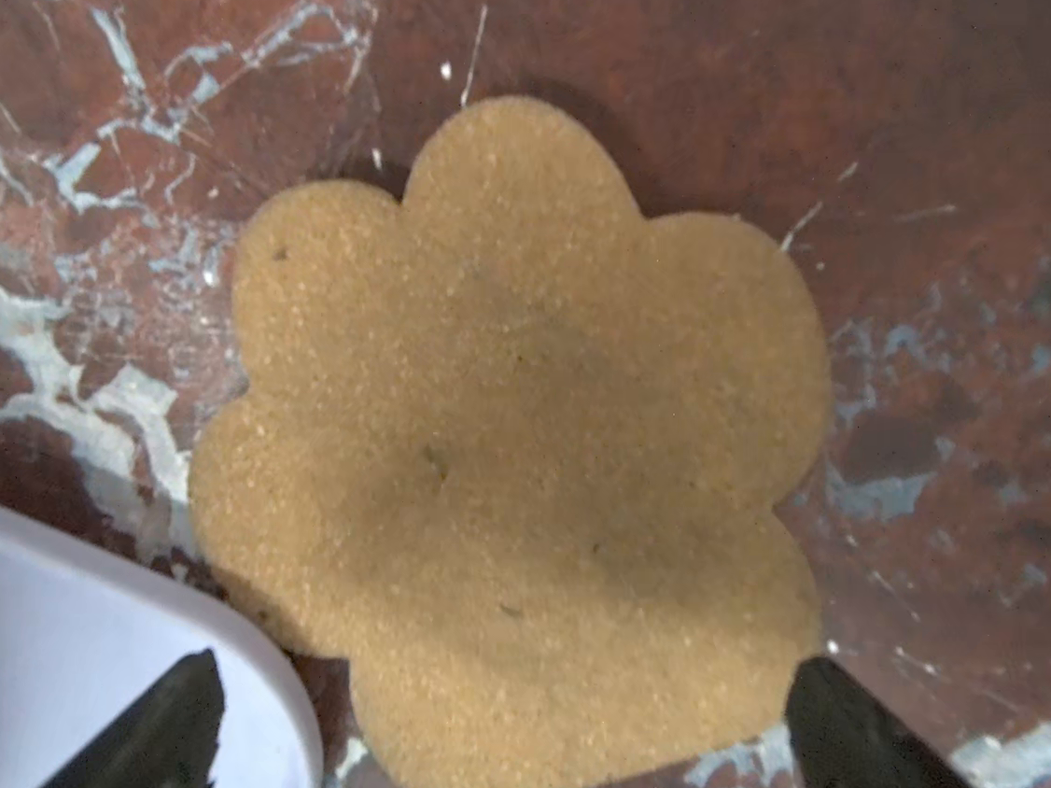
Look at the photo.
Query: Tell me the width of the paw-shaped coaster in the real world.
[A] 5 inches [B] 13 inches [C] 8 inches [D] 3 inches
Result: [A]
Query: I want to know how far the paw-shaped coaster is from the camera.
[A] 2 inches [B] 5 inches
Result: [B]
